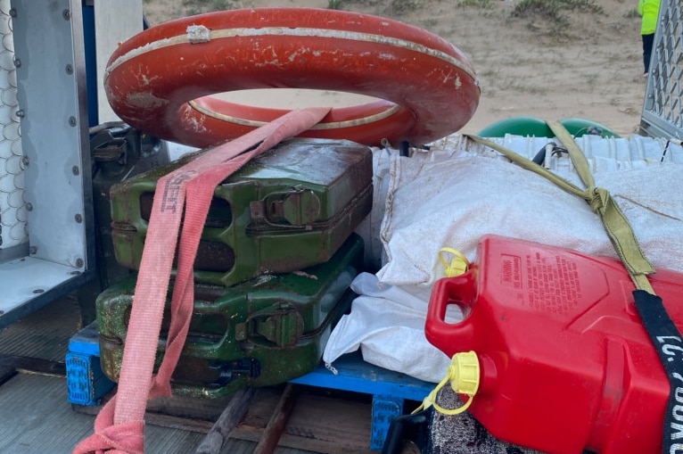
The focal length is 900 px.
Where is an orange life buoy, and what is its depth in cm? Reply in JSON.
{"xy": [292, 59], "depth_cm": 156.3}
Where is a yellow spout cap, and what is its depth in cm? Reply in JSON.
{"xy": [458, 382], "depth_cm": 116.5}
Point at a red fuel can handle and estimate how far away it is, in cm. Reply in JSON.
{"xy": [440, 308], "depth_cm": 127.7}
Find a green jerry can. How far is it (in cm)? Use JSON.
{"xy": [244, 326], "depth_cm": 144.1}
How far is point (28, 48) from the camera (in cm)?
174.9
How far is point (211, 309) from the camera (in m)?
1.424
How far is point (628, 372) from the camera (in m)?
1.121
